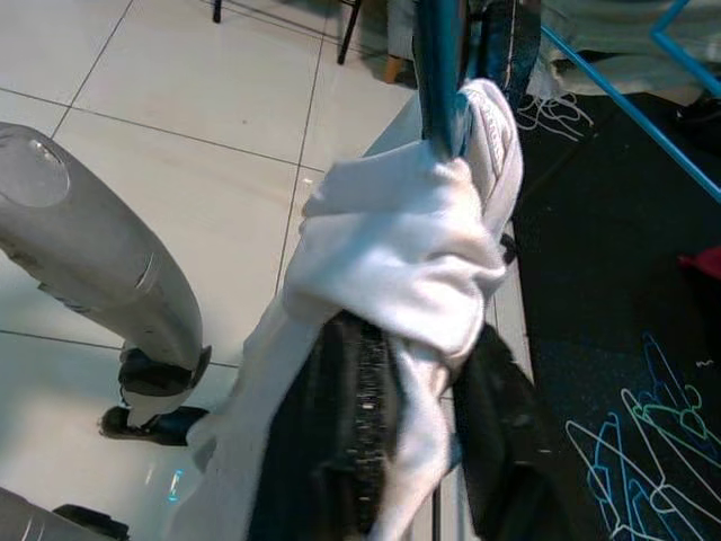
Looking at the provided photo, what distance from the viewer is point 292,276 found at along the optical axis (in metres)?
0.111

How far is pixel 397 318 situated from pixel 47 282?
0.383 m

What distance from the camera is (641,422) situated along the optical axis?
1.089 metres

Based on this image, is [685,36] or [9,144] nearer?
[9,144]

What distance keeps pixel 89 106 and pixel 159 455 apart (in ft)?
2.790

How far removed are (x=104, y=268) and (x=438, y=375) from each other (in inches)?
14.33

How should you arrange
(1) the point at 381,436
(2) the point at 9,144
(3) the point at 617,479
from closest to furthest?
(1) the point at 381,436
(2) the point at 9,144
(3) the point at 617,479

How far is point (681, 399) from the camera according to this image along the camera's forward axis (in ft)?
3.761

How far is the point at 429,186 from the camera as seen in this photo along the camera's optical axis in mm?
89

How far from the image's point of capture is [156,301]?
0.430m

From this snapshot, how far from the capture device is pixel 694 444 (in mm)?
1096

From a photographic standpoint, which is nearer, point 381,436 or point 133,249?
point 381,436

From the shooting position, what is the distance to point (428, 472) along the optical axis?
0.075m

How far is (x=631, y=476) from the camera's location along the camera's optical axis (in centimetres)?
102.1

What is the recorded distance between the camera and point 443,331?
82 mm

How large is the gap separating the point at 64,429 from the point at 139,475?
153 mm

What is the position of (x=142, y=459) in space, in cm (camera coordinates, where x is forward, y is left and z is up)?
(82.0, 39.4, -34.8)

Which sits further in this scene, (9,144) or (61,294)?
(61,294)

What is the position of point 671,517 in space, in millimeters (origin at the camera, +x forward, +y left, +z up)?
(1000, -687, -552)

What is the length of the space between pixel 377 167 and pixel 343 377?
0.049 metres

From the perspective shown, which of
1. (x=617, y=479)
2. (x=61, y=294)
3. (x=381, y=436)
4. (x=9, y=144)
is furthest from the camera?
(x=617, y=479)

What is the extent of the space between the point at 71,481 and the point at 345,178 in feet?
2.989

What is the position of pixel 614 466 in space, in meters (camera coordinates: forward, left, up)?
(1.023, -0.576, -0.450)
